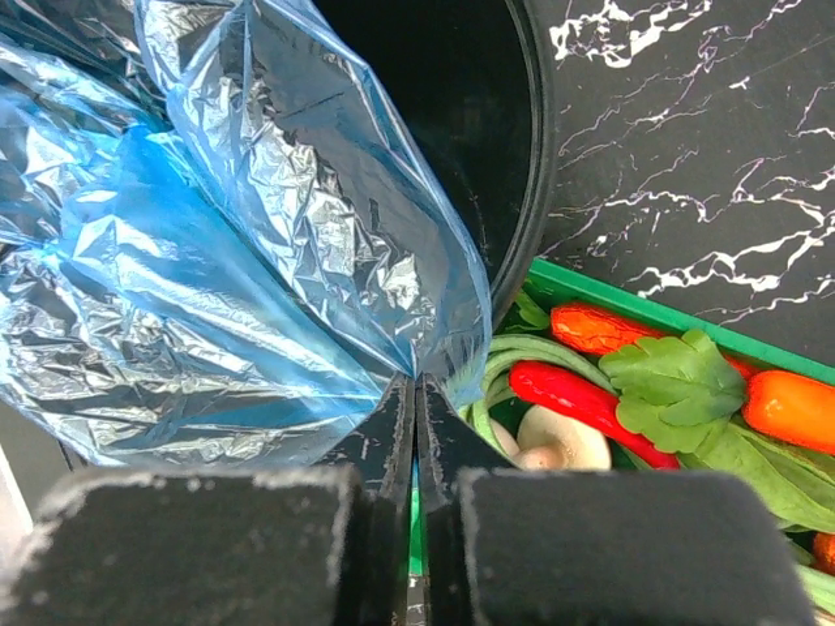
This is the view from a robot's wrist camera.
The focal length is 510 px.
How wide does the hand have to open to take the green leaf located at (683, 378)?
Around 65 mm
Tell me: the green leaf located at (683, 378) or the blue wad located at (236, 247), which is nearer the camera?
The blue wad
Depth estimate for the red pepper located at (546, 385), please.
Around 367 mm
